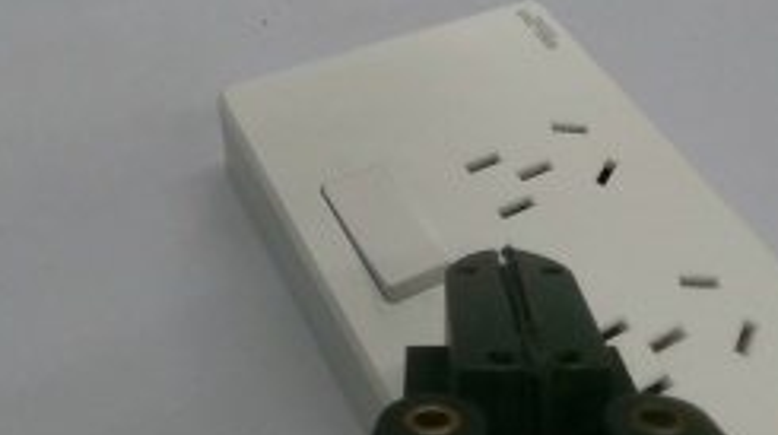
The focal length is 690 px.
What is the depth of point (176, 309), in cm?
14.6
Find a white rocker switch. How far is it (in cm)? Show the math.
Pixel: (389, 227)
Edge pixels: (357, 248), (417, 211)
Size in the image = √((417 - 357)² + (248 - 211)²) = 70 px
True size ≈ 1.4 cm
Distance from the camera = focal length × true size / size in the image = 690 × 1.4 / 70 = 13.8 cm
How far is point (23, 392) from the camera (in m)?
0.133
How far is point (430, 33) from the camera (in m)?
0.164
